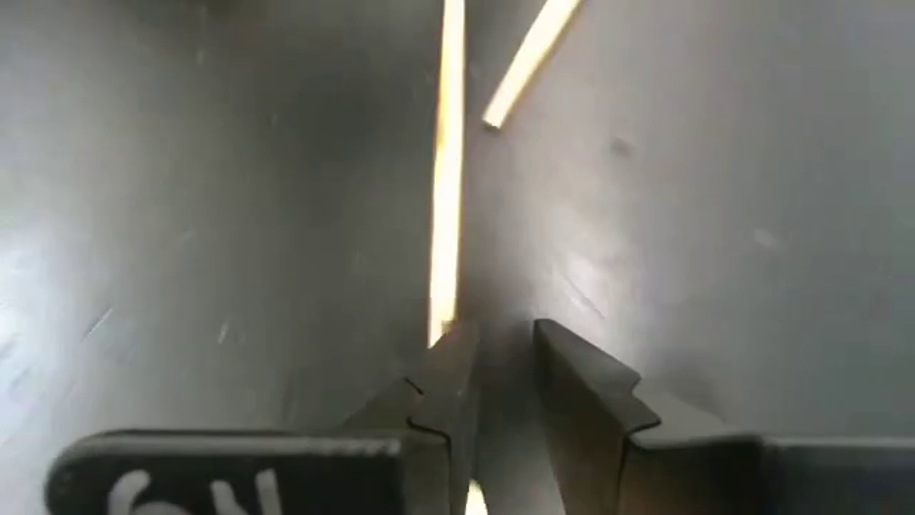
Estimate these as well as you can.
Seen from my wrist camera, is the handle at (439, 309) above or below my line, and how far?
up: 0.5 cm
What lateral offset do the fingertips have to make up to be aligned with the handle at (439, 309)?
left: 1.7 cm
